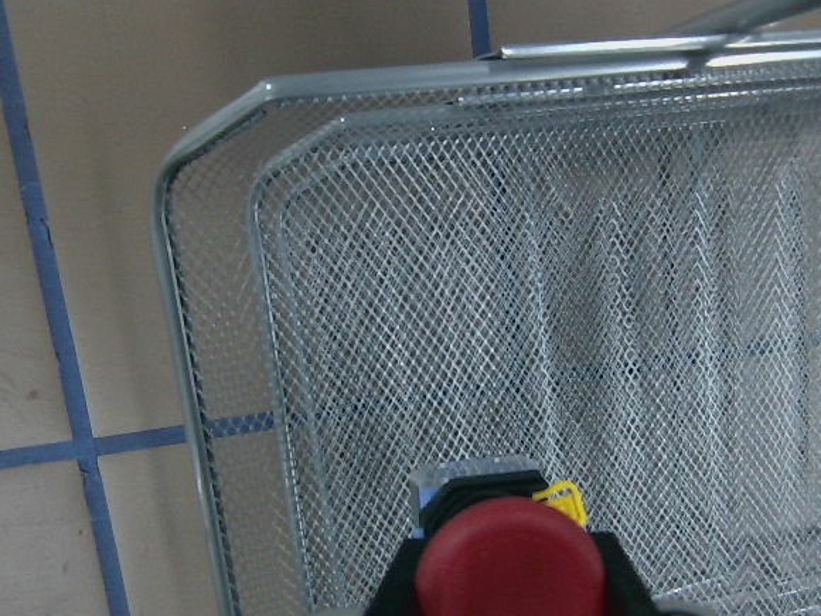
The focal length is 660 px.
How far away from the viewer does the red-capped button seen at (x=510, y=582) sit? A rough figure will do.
13 centimeters
